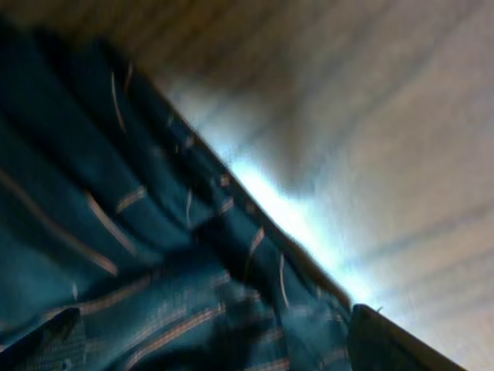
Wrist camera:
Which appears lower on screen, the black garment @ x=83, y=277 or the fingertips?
the fingertips

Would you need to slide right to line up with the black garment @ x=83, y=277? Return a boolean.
false

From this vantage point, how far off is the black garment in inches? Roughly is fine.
5

